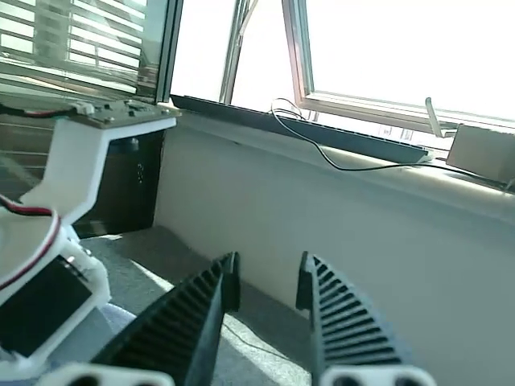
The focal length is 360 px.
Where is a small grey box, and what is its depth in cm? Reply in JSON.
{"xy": [483, 152], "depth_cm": 39.5}
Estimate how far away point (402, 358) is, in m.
0.080
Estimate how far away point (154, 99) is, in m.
0.751
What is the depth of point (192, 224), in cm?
72.8
